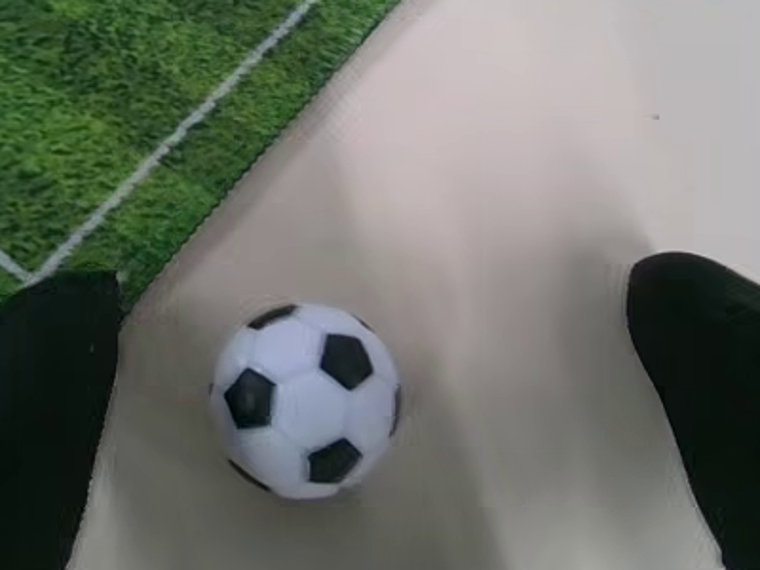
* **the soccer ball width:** 22 mm.
